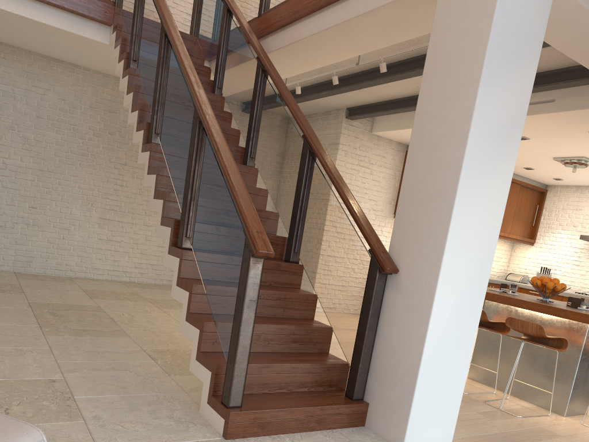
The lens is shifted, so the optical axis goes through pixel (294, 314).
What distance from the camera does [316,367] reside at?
10.7 feet

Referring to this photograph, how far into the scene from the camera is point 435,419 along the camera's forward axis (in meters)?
3.09

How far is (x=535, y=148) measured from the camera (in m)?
6.88

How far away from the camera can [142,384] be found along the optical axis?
3.37 metres

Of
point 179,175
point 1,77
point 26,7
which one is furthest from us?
point 1,77

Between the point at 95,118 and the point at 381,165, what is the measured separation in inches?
166

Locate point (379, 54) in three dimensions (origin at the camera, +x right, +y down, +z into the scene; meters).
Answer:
(0.85, -2.62, 5.05)

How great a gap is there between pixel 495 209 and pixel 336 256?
107 cm

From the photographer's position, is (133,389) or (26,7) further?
(26,7)

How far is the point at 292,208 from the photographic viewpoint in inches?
158

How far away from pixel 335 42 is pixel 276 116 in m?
0.90

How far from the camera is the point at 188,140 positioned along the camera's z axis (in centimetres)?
353

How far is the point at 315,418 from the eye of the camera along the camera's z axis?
3030 millimetres

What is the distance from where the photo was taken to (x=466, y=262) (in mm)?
2918

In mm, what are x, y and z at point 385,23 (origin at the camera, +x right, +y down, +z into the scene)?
(707, -2273, 3915)

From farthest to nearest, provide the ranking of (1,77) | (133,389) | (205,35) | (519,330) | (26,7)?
(1,77)
(205,35)
(26,7)
(519,330)
(133,389)

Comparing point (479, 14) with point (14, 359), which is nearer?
point (479, 14)

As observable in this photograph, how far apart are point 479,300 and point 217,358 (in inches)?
64.1

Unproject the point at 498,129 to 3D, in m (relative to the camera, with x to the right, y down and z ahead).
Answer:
(1.15, -1.04, 2.81)

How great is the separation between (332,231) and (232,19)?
304 centimetres

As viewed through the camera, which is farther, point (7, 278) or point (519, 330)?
point (7, 278)

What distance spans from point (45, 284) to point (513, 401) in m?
5.56

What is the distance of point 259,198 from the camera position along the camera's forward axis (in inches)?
175
